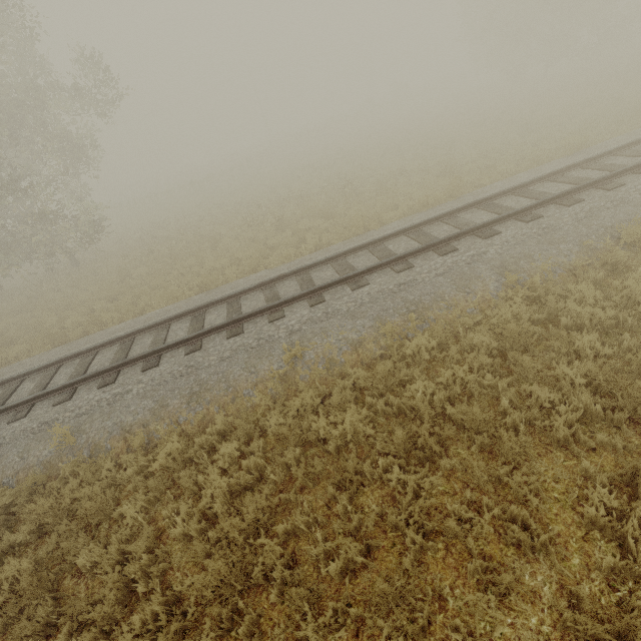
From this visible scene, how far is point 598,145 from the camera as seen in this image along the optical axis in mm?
11867

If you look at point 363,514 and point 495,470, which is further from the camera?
point 363,514

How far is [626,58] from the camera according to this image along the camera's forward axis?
25609 mm

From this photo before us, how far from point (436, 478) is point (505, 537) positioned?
3.37 feet

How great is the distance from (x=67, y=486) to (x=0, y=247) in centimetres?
1741

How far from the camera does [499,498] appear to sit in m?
4.14

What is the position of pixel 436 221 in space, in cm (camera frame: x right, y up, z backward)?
(353, 301, -979)

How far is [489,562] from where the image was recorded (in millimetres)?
3660

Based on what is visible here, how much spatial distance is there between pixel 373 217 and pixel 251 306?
20.7 feet

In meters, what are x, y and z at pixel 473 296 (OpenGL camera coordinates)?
(3.32, 0.51, -6.97)

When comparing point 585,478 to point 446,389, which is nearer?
point 585,478

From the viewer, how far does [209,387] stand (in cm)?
680

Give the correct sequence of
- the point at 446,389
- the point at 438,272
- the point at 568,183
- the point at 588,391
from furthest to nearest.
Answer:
the point at 568,183, the point at 438,272, the point at 446,389, the point at 588,391

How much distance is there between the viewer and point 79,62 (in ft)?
52.7

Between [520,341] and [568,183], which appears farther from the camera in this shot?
[568,183]

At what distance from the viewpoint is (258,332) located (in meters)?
7.70

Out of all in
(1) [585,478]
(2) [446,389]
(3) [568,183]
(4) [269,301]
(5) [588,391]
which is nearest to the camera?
(1) [585,478]

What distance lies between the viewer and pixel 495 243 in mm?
7996

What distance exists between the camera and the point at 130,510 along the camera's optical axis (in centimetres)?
516

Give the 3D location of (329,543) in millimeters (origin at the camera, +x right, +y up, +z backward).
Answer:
(103, -2694, -3875)

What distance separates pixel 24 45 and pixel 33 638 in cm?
2548

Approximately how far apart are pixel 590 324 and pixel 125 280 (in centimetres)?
1728
